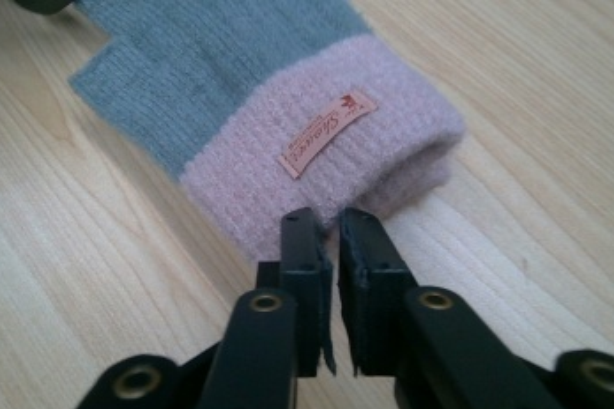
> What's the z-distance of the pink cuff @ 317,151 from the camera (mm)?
92mm, roughly.
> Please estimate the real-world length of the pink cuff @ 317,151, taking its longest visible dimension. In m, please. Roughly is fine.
close to 0.07m
